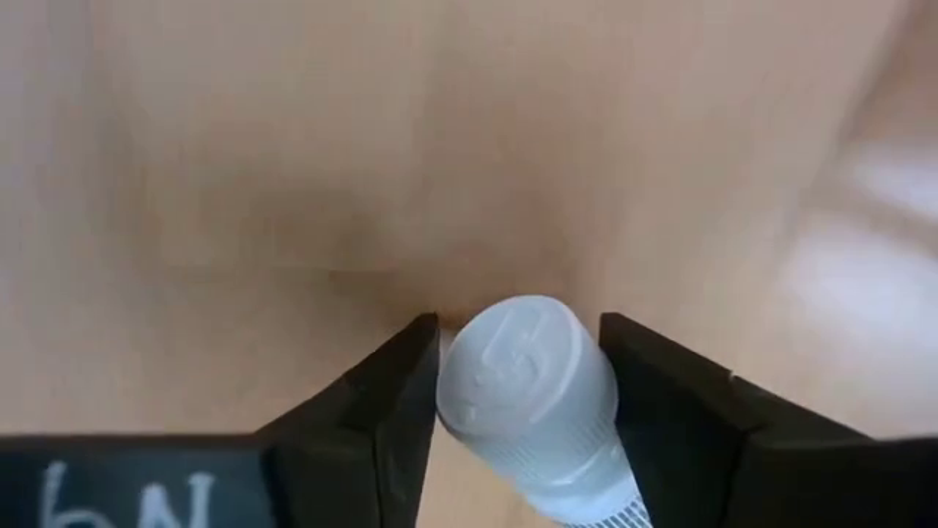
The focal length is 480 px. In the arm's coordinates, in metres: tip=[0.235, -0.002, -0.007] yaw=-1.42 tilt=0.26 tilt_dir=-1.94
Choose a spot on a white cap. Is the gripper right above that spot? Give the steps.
White cap: at (525, 389)
Where the gripper would land: (511, 345)
Gap right in the image ≈ -0.006 m (as if seen from straight overhead; perspective puts the point's pixel right of the landing spot)
Gap up in the image ≈ 0.009 m (as if seen from straight overhead; perspective puts the point's pixel below the landing spot)
Image right, in the arm's axes = (cos(yaw), sin(yaw)) = (cos(-1.42), sin(-1.42)) = (0.150, -0.989)
Image up, in the arm's axes = (-sin(yaw), cos(yaw)) = (0.989, 0.150)
Move = gap right * image right + gap up * image up = -0.006 * (0.150, -0.989) + 0.009 * (0.989, 0.150) = (0.008, 0.007) m
Goal = tip + move = (0.235, -0.002) + (0.008, 0.007) = (0.243, 0.005) m
Length of the move = sqrt(0.008^2 + 0.007^2) = 0.011 m
Lined up (within 0.02 m)? 0.011 < 0.02, so yes
